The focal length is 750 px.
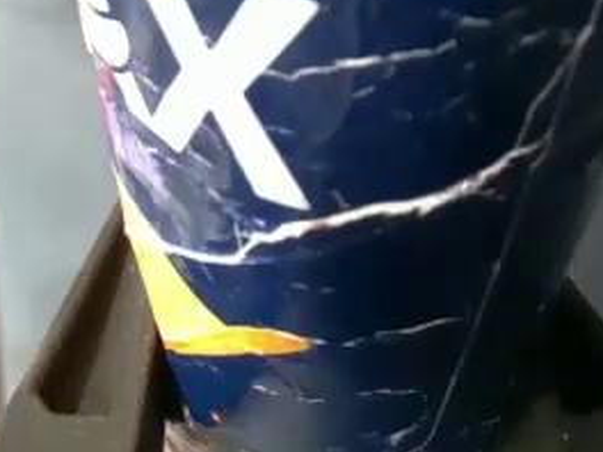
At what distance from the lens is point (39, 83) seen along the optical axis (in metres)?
0.28

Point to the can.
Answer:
(403, 144)

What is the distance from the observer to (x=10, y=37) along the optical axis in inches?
11.60

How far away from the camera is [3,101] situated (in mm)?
270

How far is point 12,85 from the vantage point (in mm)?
276

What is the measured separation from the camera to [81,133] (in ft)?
0.85

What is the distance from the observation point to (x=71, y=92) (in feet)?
0.90
